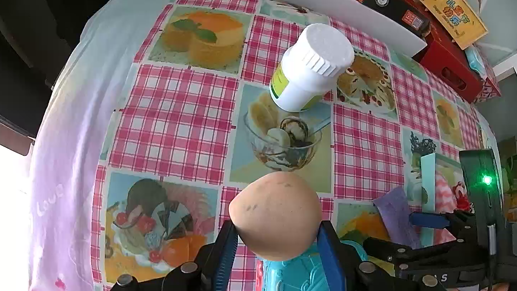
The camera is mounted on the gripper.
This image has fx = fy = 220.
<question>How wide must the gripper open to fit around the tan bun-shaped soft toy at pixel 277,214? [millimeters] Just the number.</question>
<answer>44</answer>
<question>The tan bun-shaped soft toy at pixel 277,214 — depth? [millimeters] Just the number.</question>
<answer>103</answer>
